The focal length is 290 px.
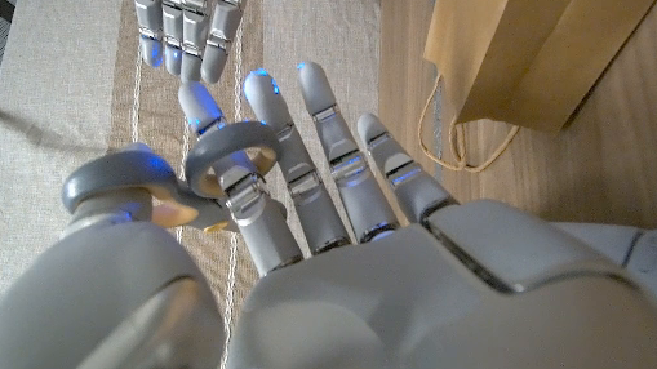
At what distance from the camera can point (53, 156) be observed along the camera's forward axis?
1.699ft

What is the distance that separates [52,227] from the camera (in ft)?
1.660

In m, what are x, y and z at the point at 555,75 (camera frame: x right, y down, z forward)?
(0.116, -0.053, 0.163)

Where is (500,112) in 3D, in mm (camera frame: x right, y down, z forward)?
(98, -39, 179)

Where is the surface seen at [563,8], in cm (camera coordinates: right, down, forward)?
(10.6, -7.5, 14.3)

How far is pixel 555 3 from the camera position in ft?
0.463

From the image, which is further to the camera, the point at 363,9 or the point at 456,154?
the point at 363,9

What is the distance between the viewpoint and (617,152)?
0.154 m

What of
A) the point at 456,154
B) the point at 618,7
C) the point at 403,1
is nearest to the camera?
the point at 618,7

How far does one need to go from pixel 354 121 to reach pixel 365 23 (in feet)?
0.682

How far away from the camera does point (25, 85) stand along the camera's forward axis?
0.537m

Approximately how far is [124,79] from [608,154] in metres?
0.728

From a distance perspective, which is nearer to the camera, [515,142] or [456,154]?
[515,142]

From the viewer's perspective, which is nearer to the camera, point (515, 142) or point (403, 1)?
point (515, 142)

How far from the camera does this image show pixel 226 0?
0.616 feet

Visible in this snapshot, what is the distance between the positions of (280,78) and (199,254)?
372 mm

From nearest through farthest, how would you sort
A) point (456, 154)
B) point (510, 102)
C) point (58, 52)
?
point (510, 102) → point (456, 154) → point (58, 52)

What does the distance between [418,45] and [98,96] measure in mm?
628

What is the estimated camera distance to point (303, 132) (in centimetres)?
59.6

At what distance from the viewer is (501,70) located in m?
0.159

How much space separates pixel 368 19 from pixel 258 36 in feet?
0.802

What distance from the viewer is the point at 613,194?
155 mm

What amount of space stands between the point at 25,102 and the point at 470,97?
81.5 cm
